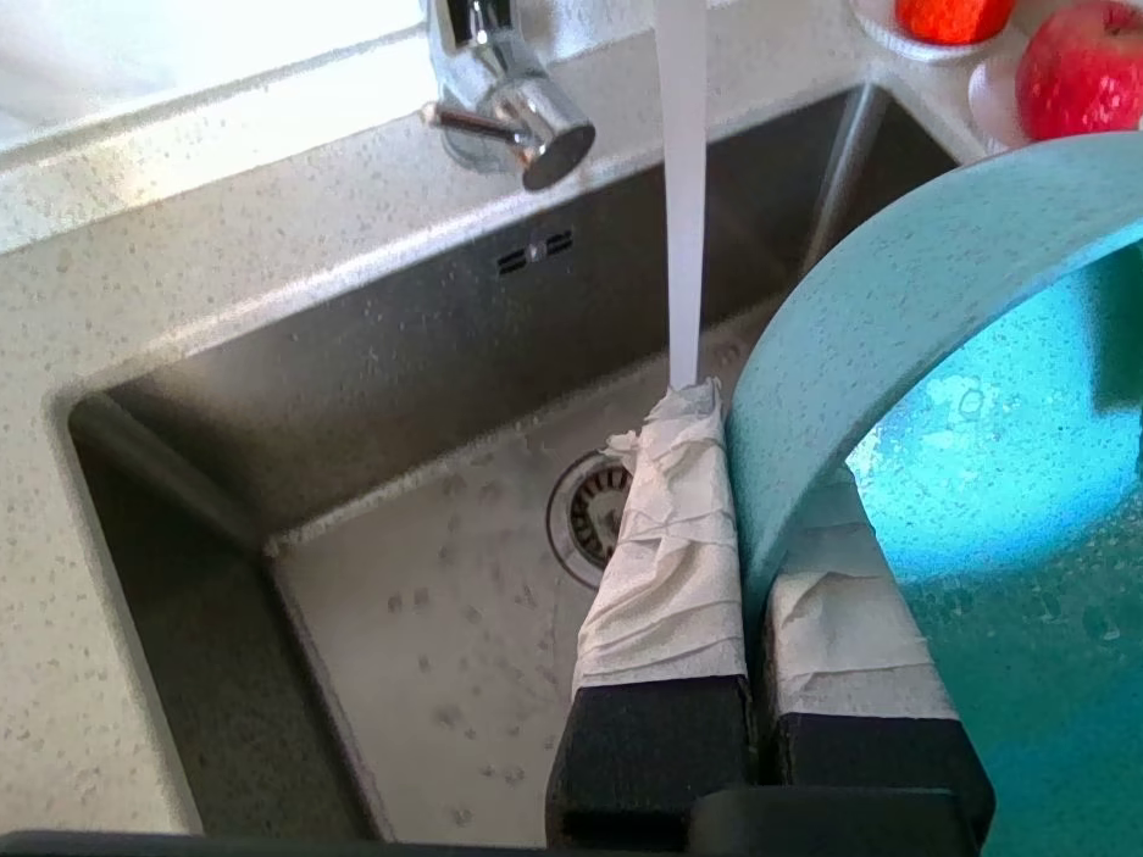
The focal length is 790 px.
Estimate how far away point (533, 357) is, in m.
0.556
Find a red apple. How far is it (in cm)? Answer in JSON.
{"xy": [1091, 66], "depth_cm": 42.2}
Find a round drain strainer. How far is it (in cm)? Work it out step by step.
Position in the image: (591, 512)
Endpoints: (570, 575), (596, 450)
Size in the image = √((596 − 570)² + (575 − 450)²) = 128 px
Real size ≈ 10.0 cm
Distance = focal length × real size / size in the image = 790 × 10.0 / 128 = 61.7 cm
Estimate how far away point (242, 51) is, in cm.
39.6
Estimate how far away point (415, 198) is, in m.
0.438
